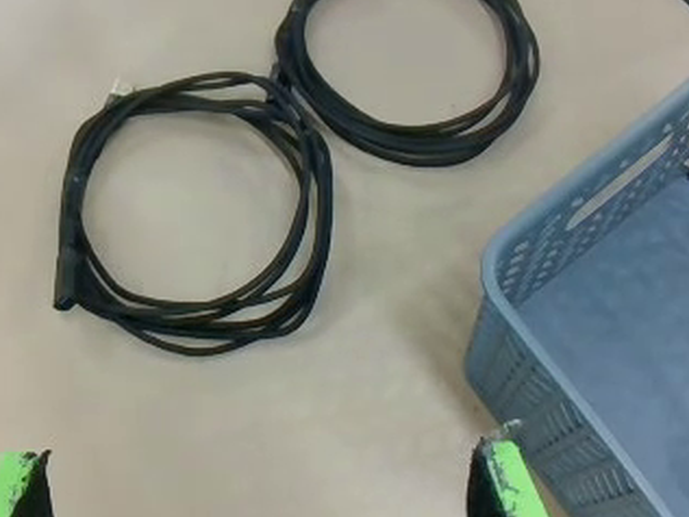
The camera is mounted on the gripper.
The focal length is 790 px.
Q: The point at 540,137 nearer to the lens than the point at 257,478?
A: no
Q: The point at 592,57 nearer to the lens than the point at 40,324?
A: no
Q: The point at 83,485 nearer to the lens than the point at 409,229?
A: yes
